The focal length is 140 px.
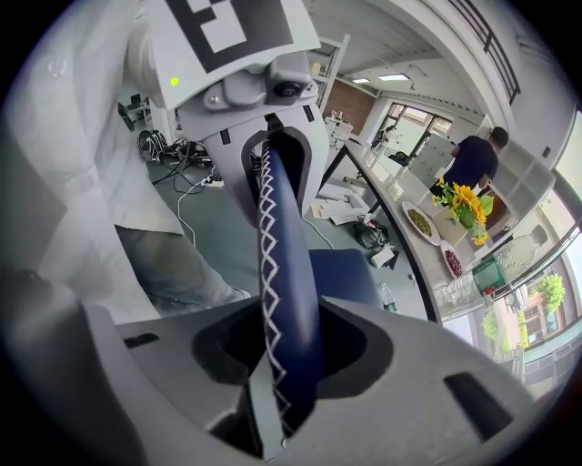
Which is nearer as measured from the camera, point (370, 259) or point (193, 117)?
point (193, 117)

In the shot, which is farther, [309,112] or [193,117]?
[309,112]

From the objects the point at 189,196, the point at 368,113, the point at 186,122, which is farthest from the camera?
the point at 368,113

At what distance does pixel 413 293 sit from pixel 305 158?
1.66 meters

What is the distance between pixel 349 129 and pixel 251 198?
521.6 centimetres

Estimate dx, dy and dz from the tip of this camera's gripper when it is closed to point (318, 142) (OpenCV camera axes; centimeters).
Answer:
(2.9, -12.8, 0.1)

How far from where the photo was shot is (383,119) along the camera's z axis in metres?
4.03

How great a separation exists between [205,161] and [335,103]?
547.4cm

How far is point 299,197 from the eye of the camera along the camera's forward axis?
5.18 inches

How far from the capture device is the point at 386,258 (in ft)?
3.74

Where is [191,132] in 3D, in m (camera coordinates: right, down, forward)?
(-0.071, -0.067, 0.071)

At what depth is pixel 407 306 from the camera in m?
0.94

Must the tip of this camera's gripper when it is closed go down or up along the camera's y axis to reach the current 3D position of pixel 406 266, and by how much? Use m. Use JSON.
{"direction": "down", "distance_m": 0.363}

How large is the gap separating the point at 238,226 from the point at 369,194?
2170 mm

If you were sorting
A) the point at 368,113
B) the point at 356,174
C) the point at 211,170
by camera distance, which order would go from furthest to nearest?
the point at 368,113 → the point at 356,174 → the point at 211,170

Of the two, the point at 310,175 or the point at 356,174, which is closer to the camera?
the point at 310,175

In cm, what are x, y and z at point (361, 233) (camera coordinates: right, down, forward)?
(65.5, 5.0, 123.0)

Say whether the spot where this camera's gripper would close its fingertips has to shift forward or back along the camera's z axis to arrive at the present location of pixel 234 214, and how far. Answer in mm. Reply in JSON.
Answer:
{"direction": "forward", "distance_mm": 1000}

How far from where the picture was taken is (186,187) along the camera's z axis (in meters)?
1.15

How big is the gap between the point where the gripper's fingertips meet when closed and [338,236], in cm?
120.3

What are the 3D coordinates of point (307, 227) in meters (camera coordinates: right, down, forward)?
(0.133, -0.010, 1.215)

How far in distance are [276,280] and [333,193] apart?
1.69 meters

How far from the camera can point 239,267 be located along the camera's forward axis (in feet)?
2.84

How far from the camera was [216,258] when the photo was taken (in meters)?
0.85

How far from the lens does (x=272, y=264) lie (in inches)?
2.61

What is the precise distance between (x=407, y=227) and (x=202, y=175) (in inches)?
68.53

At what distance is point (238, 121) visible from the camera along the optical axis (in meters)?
0.08
